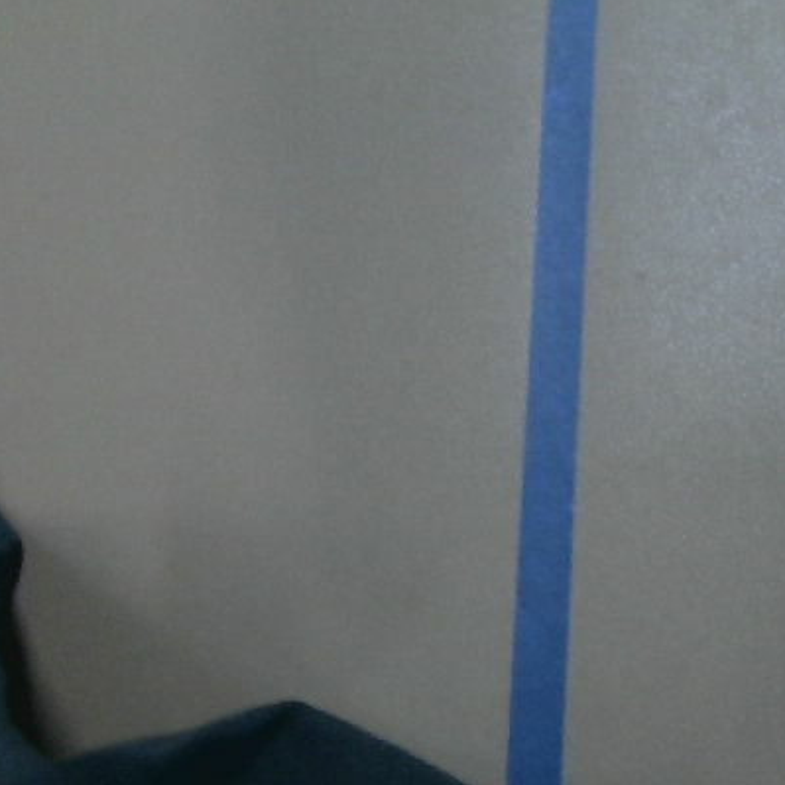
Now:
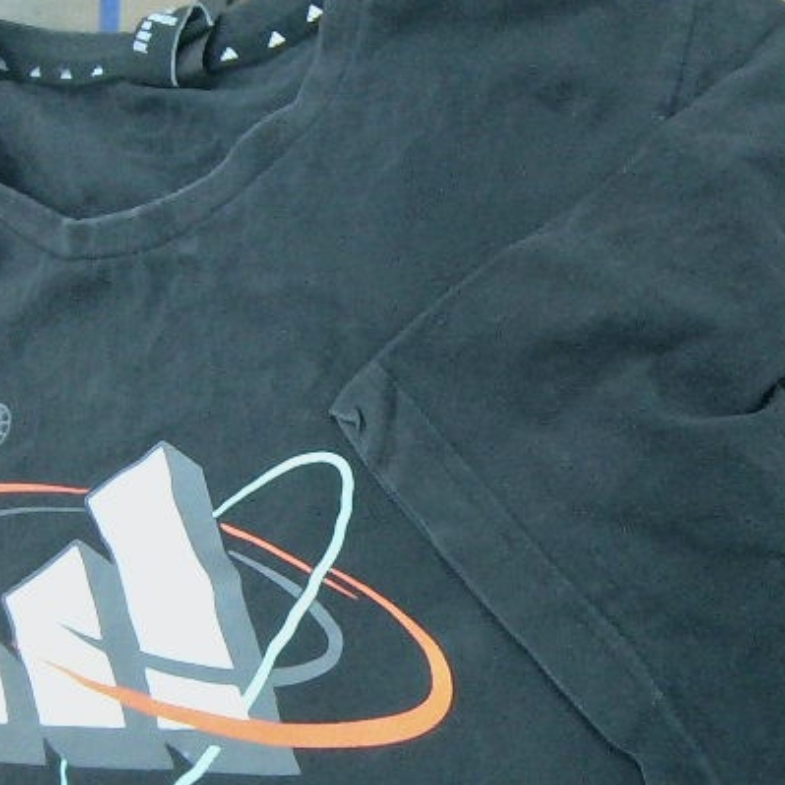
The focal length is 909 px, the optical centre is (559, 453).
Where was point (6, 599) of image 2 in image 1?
out of view
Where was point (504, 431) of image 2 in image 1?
out of view
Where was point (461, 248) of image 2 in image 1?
out of view
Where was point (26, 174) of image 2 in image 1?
out of view
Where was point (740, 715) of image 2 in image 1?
out of view
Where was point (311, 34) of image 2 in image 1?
out of view
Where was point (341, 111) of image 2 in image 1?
out of view
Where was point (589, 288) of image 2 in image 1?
out of view
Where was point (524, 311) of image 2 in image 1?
out of view
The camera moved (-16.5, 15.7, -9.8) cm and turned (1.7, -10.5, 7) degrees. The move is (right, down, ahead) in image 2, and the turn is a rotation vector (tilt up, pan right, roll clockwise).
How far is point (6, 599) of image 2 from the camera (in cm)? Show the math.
Match in image 1: out of view, so can't triangulate
Depth by eye ≈ 34.1 cm
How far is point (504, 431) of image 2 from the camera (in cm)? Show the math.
Match in image 1: out of view, so can't triangulate
Depth by eye ≈ 28.9 cm
